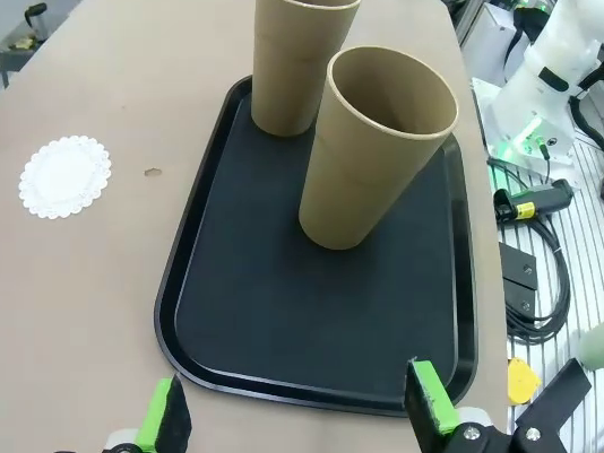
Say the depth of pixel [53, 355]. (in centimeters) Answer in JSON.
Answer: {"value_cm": 26.3}
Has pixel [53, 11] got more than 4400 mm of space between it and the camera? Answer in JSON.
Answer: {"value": false}
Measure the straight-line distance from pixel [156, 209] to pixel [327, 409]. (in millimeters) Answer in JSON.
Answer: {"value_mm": 219}
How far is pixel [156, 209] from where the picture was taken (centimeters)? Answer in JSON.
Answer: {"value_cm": 34.5}
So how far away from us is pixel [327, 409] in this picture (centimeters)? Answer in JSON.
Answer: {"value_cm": 28.3}
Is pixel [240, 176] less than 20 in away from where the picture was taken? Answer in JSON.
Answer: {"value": true}
